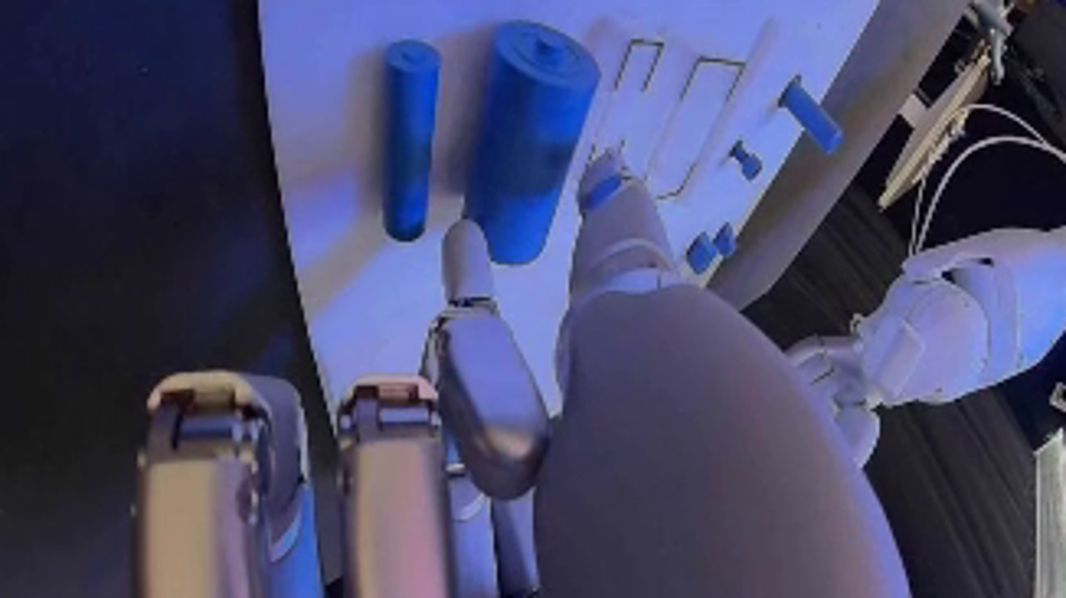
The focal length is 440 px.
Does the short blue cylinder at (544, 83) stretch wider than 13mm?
yep
